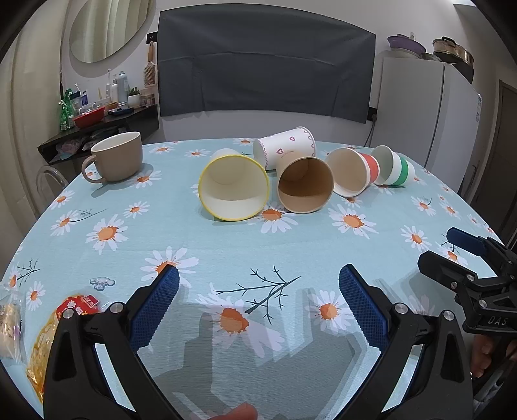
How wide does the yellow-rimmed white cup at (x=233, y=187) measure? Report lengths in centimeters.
8
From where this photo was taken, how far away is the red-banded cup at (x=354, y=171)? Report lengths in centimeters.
26
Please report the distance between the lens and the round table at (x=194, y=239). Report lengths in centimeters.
20
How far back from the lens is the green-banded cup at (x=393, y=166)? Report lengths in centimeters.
28
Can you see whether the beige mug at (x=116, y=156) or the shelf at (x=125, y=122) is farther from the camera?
shelf
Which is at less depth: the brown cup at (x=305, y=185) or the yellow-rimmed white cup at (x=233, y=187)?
yellow-rimmed white cup
